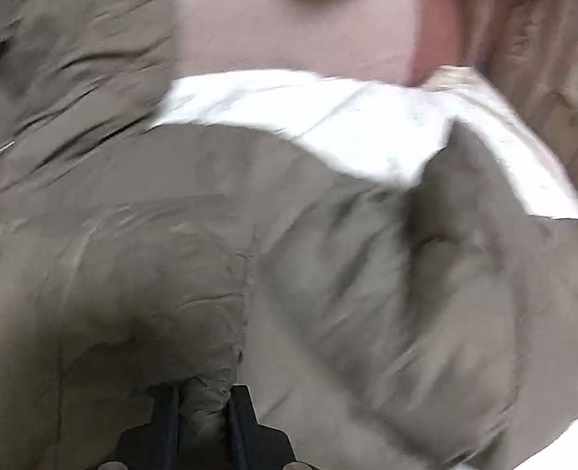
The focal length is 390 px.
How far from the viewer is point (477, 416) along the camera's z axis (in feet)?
0.445

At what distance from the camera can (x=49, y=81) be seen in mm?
233

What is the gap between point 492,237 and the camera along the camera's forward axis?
165mm

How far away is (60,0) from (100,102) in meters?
0.131

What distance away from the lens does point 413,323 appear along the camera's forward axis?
0.514ft

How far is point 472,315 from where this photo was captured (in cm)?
14.9

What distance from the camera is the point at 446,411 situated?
0.141 metres

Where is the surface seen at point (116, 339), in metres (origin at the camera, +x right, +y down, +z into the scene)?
(-0.060, 0.036, 0.123)

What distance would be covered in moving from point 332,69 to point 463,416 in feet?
1.214

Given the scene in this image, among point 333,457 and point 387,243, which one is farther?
point 387,243

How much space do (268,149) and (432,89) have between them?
0.959 feet

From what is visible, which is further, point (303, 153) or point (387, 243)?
point (303, 153)

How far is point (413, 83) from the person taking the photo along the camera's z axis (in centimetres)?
44.8

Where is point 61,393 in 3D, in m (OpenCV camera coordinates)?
(-0.083, 0.058, 0.117)

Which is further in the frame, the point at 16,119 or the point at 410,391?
the point at 16,119

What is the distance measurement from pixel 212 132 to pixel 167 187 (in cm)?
5.9

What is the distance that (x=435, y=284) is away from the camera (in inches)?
6.40

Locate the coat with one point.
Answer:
(16, 270)
